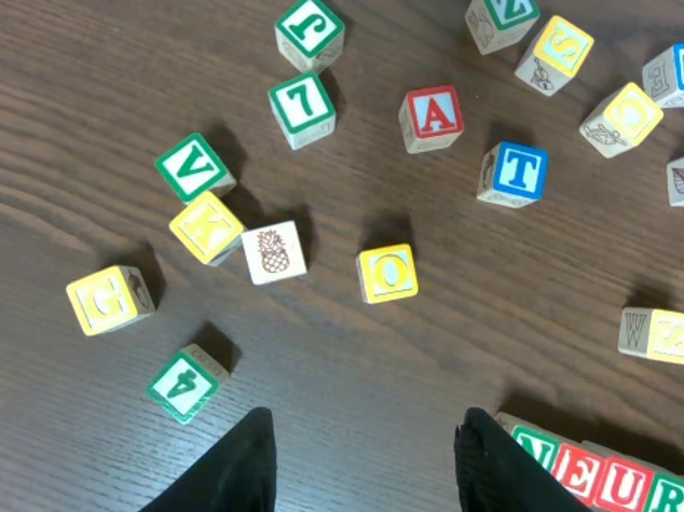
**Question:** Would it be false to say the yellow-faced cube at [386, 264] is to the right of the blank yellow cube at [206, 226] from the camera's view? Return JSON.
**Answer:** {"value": "no"}

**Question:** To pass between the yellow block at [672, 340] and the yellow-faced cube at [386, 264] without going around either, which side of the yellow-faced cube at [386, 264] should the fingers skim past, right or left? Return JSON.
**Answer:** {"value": "right"}

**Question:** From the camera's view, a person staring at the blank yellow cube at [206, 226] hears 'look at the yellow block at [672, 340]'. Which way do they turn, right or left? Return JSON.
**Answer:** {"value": "right"}

